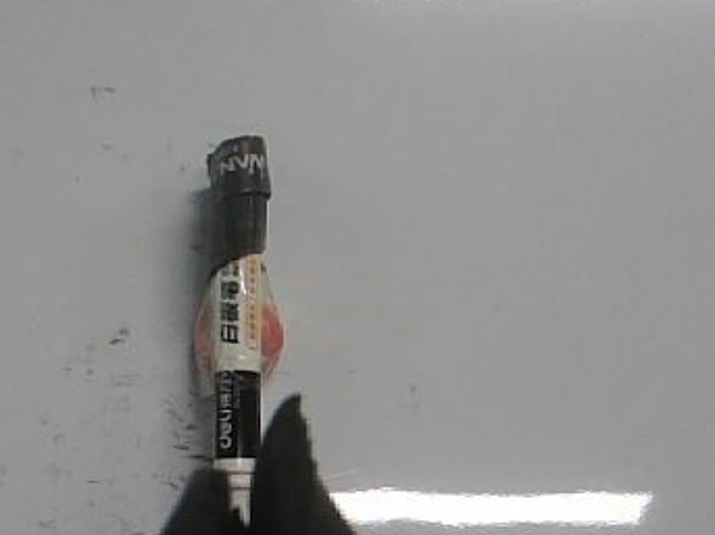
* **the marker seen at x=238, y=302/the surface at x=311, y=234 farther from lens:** the surface at x=311, y=234
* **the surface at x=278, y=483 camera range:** 11 centimetres
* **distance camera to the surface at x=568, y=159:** 38 centimetres
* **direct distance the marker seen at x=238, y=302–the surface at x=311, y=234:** 6 centimetres
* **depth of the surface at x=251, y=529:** 12 centimetres
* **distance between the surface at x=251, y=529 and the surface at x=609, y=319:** 27 centimetres
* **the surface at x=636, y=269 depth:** 37 centimetres
